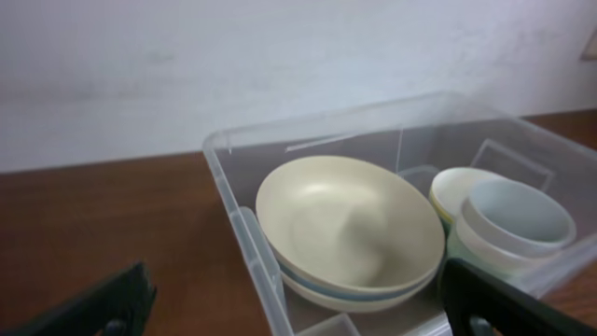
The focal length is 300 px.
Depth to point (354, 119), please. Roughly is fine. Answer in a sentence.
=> Point (354, 119) lies at roughly 0.41 metres from the camera.
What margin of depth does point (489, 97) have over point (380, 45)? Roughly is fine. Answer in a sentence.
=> Along the depth axis, point (489, 97) lies beyond point (380, 45) by 0.12 metres.
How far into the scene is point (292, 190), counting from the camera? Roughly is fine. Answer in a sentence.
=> The camera sees point (292, 190) at a depth of 0.38 metres.
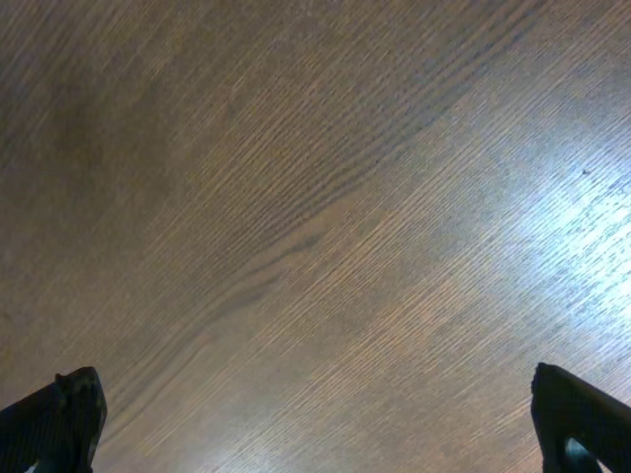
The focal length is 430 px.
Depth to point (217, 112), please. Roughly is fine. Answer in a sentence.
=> Point (217, 112) lies at roughly 0.24 metres from the camera.
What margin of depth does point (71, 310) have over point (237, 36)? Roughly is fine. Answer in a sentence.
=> Along the depth axis, point (71, 310) lies beyond point (237, 36) by 0.05 metres.
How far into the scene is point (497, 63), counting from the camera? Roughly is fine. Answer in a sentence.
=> The camera sees point (497, 63) at a depth of 0.23 metres.
